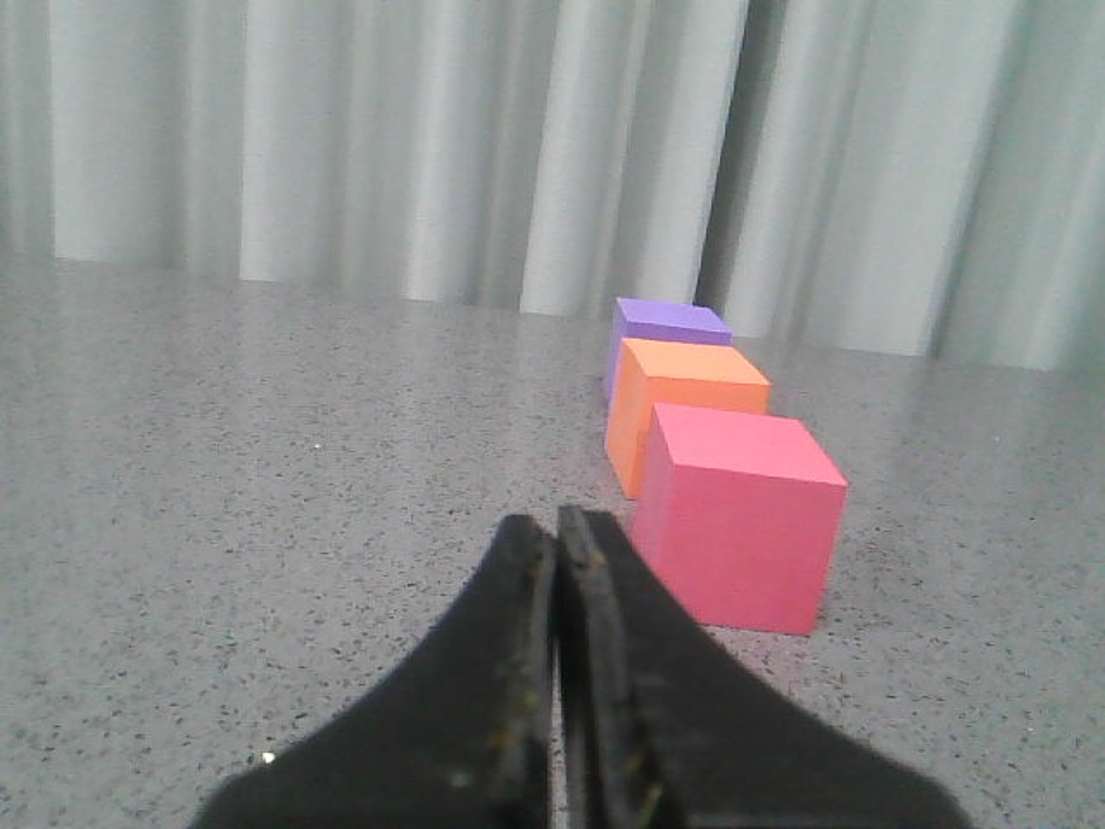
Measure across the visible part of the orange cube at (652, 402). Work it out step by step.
Real span ≈ 7.7 cm
Edges: (606, 433), (735, 349)
Span in the image = √((735 - 606)² + (433 - 349)²) = 154 px
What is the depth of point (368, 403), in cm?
46.6
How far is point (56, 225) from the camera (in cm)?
65.9
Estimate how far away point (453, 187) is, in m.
0.685
